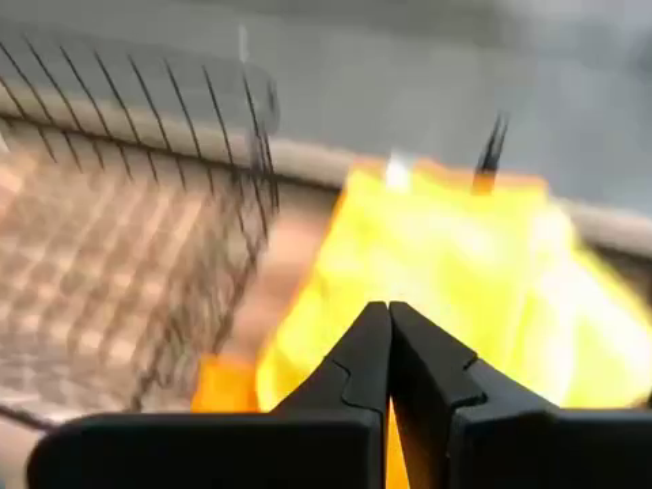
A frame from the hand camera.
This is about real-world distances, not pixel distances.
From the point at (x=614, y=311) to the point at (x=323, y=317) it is 18.3 cm.
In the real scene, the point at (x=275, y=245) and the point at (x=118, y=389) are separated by 15.7 cm, point to point.
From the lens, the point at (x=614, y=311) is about 26.5 cm away.
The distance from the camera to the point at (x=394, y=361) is 8.5 cm.
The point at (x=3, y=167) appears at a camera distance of 42.8 cm.
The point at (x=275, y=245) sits 36.4 cm from the camera.
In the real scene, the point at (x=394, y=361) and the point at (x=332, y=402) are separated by 2.8 cm, point to point.
